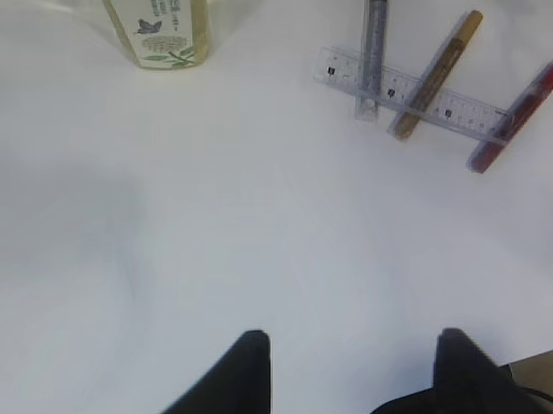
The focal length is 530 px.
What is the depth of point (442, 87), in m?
0.44
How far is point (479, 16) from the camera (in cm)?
44.5
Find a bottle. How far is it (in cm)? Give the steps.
Pixel: (161, 21)
Endpoints: (116, 28), (207, 28)
Span in pixels = 207 - 116 = 91 px
Real span ≈ 5.7 cm
Depth = focal length * real span / span in pixels = 530 * 5.7 / 91 = 33.2 cm
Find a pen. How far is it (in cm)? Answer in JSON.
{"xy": [548, 80], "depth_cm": 45.4}
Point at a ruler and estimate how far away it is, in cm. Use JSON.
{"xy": [452, 111], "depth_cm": 43.7}
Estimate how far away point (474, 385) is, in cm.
9.1
